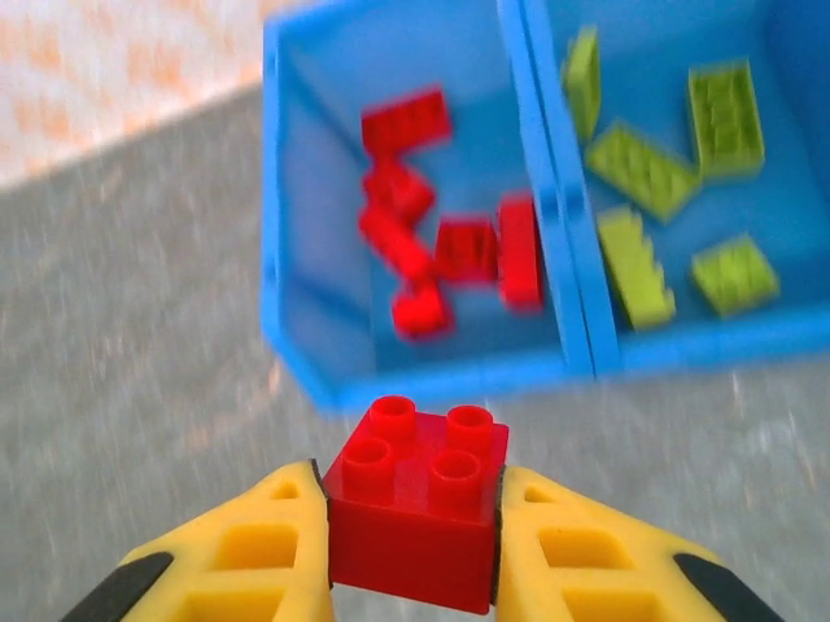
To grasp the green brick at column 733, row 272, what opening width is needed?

3.6cm

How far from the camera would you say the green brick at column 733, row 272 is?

26.8cm

